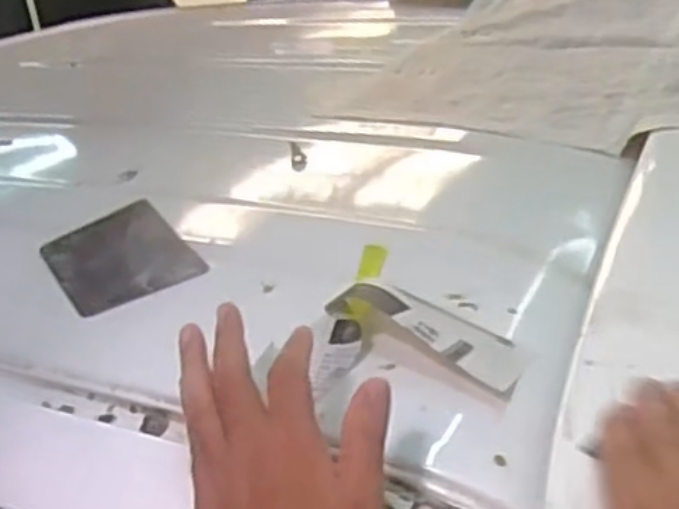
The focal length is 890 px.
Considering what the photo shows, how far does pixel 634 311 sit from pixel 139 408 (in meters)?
0.317

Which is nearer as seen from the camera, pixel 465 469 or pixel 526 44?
pixel 465 469

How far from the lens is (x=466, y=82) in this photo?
1.001 metres

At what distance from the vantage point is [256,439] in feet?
1.484

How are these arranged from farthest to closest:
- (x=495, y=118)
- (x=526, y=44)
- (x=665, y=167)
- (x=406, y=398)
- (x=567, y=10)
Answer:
(x=567, y=10) → (x=526, y=44) → (x=495, y=118) → (x=665, y=167) → (x=406, y=398)

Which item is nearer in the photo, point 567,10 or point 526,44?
point 526,44

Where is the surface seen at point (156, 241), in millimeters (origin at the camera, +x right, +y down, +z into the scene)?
(-147, -10, 723)

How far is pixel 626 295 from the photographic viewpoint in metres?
0.548

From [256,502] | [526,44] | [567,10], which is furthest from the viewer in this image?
[567,10]

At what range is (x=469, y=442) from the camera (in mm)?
507

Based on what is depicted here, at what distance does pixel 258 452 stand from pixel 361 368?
122mm

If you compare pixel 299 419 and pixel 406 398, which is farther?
pixel 406 398

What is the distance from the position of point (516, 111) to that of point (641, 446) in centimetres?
55.1

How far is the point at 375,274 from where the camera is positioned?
24.95 inches

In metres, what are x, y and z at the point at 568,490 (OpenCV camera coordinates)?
(0.110, 0.113, 0.427)

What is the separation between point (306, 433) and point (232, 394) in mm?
46

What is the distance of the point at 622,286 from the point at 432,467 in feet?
0.562

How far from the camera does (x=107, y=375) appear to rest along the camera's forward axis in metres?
0.624

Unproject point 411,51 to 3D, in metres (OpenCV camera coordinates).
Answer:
(0.092, -0.259, 1.135)

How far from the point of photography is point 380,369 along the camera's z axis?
552mm

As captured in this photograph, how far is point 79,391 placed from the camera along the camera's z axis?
59.8cm

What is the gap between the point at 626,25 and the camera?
115.1 cm

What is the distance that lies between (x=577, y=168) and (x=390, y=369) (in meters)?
0.374
